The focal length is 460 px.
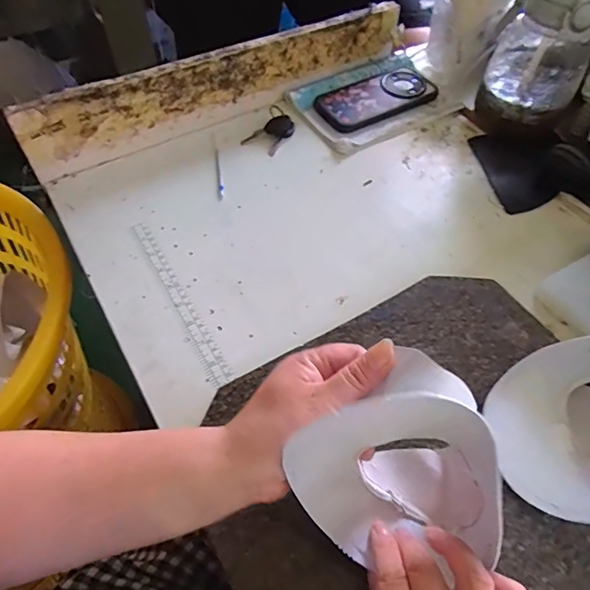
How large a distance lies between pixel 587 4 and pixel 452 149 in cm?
19.0

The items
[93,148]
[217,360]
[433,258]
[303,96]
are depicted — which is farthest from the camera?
[303,96]

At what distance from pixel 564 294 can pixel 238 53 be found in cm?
45.8

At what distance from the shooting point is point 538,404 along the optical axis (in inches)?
14.56

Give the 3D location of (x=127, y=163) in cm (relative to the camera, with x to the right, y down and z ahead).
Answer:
(-21.1, -16.5, 58.4)

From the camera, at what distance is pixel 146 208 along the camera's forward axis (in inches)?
21.11

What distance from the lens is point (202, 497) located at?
10.75 inches

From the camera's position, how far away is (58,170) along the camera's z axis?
556 mm

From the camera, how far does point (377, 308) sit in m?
0.440

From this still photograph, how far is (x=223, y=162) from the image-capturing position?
1.909 ft

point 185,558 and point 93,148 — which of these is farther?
point 93,148

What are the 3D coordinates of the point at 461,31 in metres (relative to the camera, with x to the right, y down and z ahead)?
(0.226, -0.357, 0.630)

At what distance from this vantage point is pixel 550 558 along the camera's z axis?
1.059ft

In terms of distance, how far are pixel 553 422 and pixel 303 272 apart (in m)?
0.263

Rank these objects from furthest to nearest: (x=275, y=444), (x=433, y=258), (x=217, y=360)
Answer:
(x=433, y=258)
(x=217, y=360)
(x=275, y=444)

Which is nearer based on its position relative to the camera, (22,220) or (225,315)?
(225,315)

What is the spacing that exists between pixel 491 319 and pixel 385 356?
0.649 feet

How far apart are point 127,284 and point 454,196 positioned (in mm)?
382

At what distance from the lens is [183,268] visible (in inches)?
19.23

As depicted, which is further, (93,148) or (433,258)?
(93,148)

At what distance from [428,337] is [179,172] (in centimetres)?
35.6

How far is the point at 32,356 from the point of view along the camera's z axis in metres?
0.449

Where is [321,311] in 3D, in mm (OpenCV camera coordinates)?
(26, 16, 460)
